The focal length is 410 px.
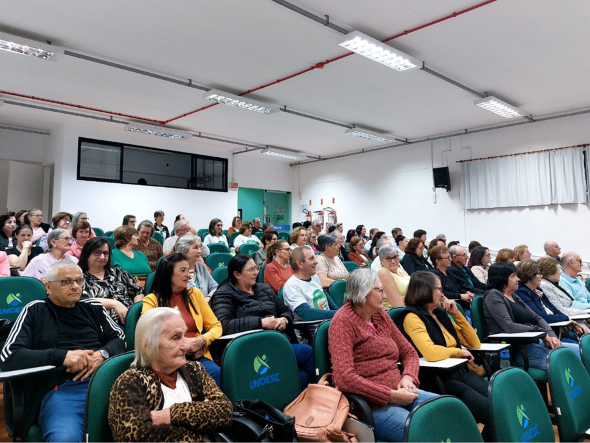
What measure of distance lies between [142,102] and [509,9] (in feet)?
18.7

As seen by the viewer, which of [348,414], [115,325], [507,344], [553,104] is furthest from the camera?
[553,104]

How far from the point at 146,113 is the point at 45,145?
3.11 meters

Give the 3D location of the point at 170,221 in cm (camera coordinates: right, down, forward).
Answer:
(-302, -1, 996)

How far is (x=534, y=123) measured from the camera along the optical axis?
26.5 ft

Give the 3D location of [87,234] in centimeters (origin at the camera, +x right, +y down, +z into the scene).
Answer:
(-208, 13, 413)

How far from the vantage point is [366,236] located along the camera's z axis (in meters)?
11.0

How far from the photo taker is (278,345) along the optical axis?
82.7 inches

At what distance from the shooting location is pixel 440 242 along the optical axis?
562 centimetres

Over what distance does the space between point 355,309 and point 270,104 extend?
17.7 ft

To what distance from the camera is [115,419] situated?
1.44m

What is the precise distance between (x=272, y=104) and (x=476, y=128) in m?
4.68

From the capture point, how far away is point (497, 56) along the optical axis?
17.4 ft

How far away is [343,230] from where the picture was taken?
35.9 ft

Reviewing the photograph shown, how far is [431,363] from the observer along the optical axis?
2271 millimetres

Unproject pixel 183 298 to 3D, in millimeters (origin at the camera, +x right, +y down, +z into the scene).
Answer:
(-680, 469, 2498)

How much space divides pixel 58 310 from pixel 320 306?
1.85 m

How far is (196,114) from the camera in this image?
7884 millimetres

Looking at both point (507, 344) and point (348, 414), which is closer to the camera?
point (348, 414)

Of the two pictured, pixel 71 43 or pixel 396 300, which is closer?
pixel 396 300

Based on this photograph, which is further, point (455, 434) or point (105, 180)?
point (105, 180)

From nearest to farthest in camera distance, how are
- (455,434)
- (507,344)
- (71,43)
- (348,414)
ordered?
(455,434) → (348,414) → (507,344) → (71,43)

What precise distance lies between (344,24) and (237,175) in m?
7.16
